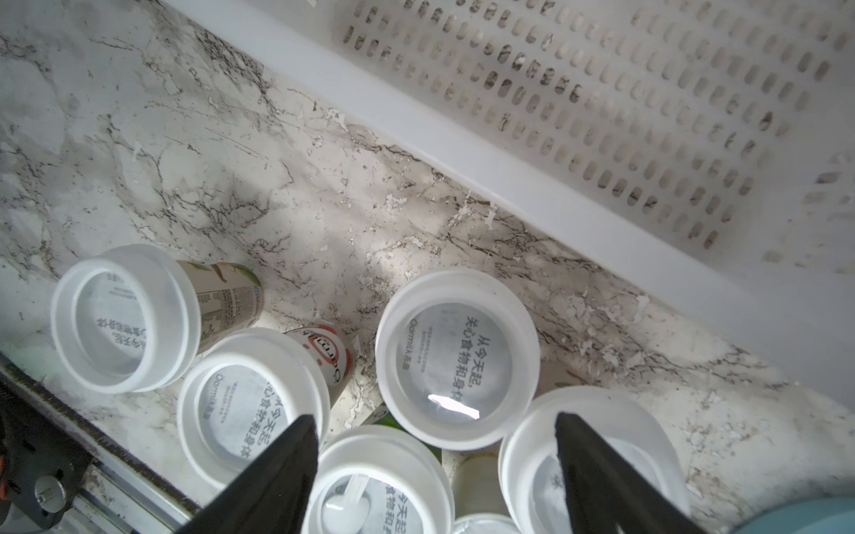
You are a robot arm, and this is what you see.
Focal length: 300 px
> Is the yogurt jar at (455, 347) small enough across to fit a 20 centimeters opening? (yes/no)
yes
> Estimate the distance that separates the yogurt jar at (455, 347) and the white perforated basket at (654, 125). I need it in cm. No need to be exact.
That's roughly 17 centimeters.
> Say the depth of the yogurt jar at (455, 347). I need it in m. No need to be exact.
Looks like 0.12 meters.
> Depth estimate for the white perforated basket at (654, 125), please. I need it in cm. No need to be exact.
It's about 17 centimeters away.
